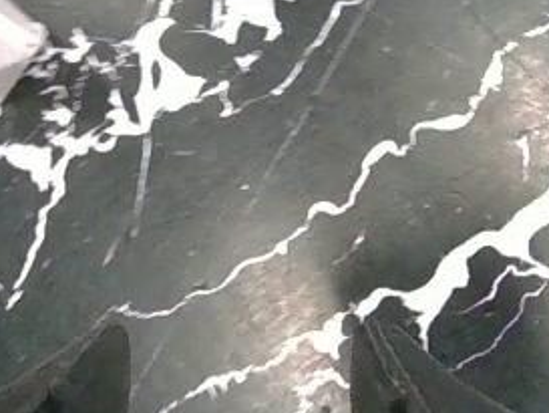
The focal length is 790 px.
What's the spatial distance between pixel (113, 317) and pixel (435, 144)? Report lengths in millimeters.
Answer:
110 millimeters.
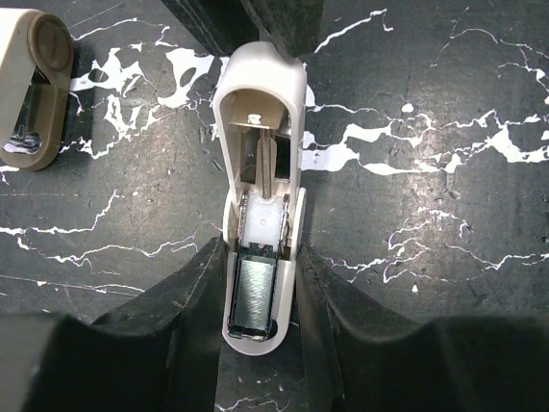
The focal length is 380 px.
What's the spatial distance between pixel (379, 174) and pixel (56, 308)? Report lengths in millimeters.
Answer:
151 millimeters.
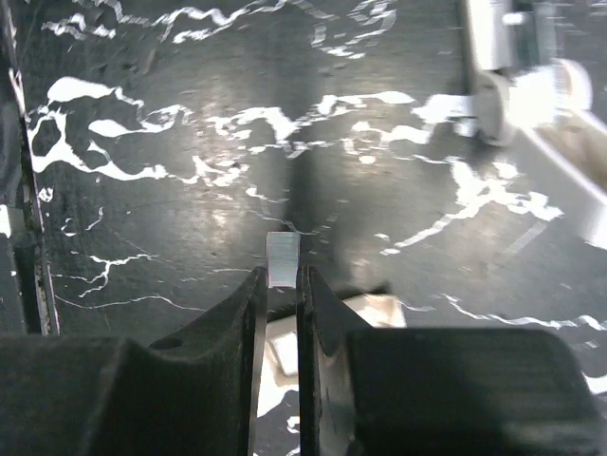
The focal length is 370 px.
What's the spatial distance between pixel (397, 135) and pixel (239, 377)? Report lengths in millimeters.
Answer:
123 millimeters.
